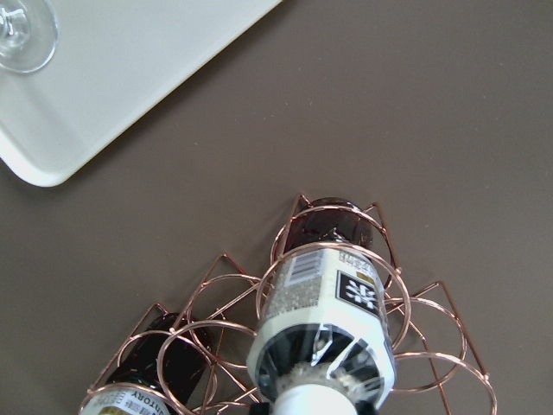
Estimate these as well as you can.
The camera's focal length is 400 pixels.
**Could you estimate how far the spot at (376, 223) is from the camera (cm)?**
29.6 cm

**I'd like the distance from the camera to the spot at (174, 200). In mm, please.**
339 mm

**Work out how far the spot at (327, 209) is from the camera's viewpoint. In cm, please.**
28.8 cm

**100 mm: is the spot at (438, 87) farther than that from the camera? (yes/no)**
Yes

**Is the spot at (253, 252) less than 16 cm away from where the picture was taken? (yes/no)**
No

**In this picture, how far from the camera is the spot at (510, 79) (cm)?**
27.5 cm

